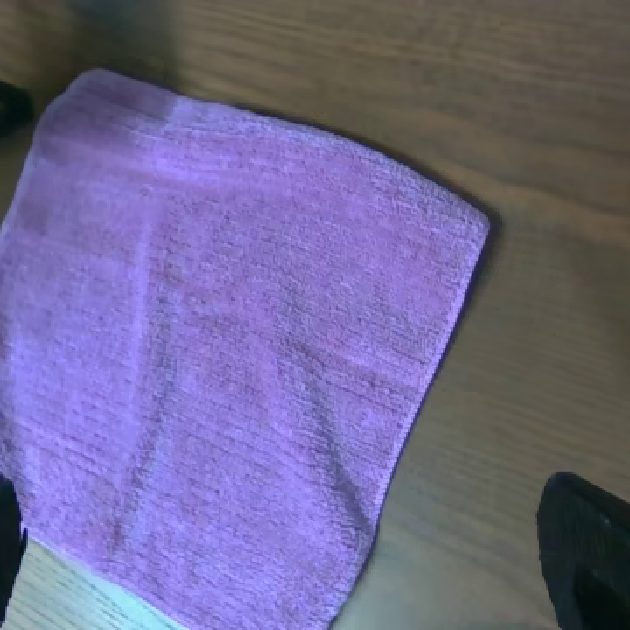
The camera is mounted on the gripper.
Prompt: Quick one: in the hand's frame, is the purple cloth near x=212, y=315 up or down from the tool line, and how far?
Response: Go 6.8 cm down.

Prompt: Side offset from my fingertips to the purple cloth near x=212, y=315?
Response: That's 3.6 cm left.

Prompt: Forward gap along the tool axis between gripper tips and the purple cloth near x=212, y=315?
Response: About 22.9 cm, forward only.

